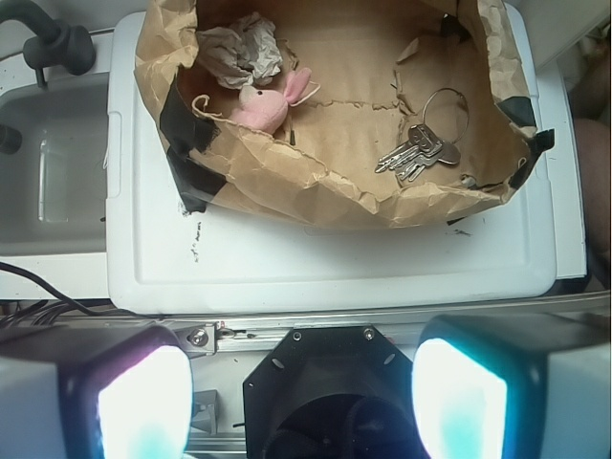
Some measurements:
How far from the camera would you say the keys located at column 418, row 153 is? 28.2 centimeters from the camera.
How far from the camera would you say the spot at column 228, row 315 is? 28.0 centimeters from the camera.
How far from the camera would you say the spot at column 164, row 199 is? 28.1 centimeters from the camera.
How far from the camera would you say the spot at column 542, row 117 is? 30.0 centimeters from the camera.
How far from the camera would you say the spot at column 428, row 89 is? 28.9 centimeters from the camera.
